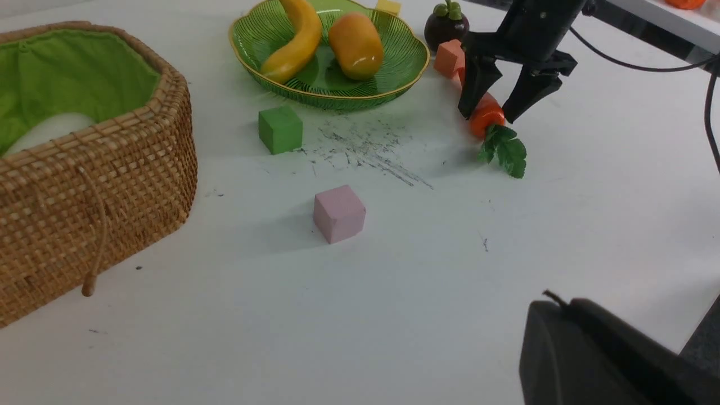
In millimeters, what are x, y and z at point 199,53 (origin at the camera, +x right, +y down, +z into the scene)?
(-210, -199, 653)

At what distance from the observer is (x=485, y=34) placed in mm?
527

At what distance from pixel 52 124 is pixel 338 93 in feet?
1.03

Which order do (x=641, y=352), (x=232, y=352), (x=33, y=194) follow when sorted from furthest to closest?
1. (x=232, y=352)
2. (x=33, y=194)
3. (x=641, y=352)

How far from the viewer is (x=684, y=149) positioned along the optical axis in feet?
2.19

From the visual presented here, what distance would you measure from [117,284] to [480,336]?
0.961 feet

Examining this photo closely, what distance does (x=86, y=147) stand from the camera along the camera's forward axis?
0.34 meters

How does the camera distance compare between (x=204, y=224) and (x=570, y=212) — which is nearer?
(x=204, y=224)

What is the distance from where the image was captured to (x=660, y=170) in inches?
24.69

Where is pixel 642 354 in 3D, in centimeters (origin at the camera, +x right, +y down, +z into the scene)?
(5.0, 2.6, 9.2)

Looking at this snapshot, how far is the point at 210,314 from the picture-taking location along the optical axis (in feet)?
1.29

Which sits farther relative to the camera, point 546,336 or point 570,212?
point 570,212

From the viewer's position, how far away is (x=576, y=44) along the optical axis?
2.793 feet

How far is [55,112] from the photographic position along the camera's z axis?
0.46 metres

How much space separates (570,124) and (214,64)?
0.47 meters

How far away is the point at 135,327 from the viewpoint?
37.8 centimetres

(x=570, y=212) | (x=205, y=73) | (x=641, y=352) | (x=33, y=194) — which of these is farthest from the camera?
(x=205, y=73)

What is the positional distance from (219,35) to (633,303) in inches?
23.38

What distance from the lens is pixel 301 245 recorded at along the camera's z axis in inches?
17.97

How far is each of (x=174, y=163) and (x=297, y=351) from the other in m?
0.17

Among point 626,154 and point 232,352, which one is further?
point 626,154

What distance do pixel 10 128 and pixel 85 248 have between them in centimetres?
15.3

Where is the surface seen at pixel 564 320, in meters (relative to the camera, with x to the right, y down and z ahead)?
(0.041, 0.023, 0.103)
